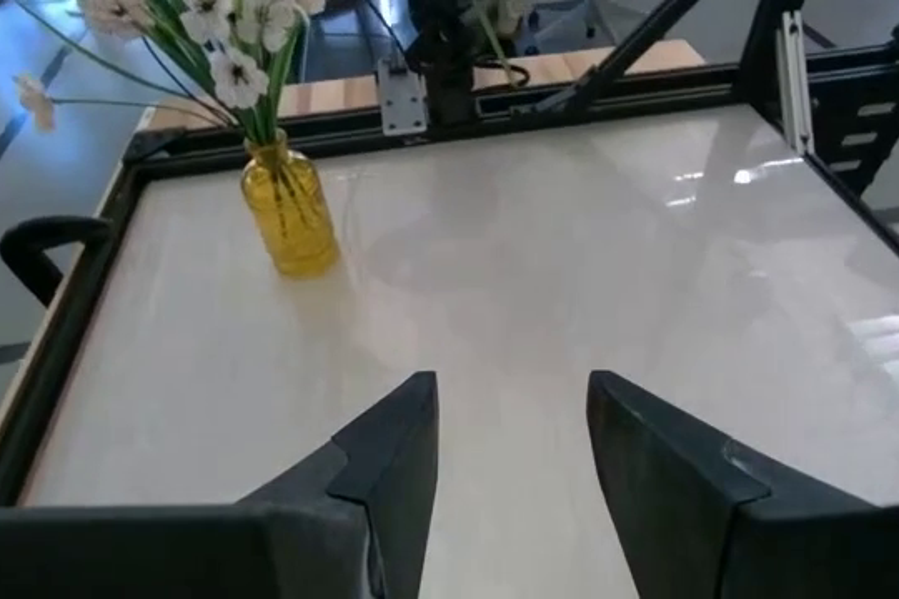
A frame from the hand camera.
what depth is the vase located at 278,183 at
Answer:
roughly 43.4 centimetres
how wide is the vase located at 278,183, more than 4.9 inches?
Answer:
no
